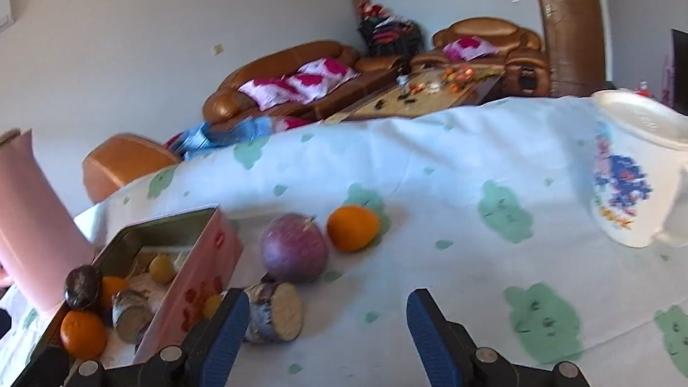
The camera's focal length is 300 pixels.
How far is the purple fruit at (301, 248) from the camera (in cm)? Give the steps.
Actual size ≈ 4.6 cm
Endpoints: (260, 248), (327, 248)
Size in pixels = 327 − 260 = 67 px
Depth = focal length × actual size ÷ size in pixels = 300 × 4.6 ÷ 67 = 20.6 cm
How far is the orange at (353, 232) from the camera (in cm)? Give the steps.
Actual size ≈ 3.5 cm
Endpoints: (353, 205), (353, 251)
Size in pixels = 251 − 205 = 46 px
Depth = focal length × actual size ÷ size in pixels = 300 × 3.5 ÷ 46 = 22.8 cm
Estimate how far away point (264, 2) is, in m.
2.661
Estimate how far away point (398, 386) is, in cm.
13.7
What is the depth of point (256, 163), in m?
0.309
